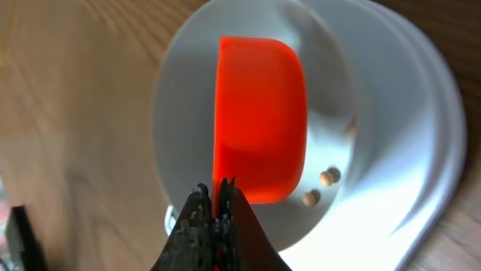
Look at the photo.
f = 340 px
How far should the jaws open to grab the red plastic scoop? Give it in cm. Roughly is fine. Number only.

3

How long does the red plastic scoop measure from end to end? Give it in cm. Roughly is fine. Number only.

6

What's the depth to the red plastic scoop? Give it in cm. Roughly is fine. Number only.

11

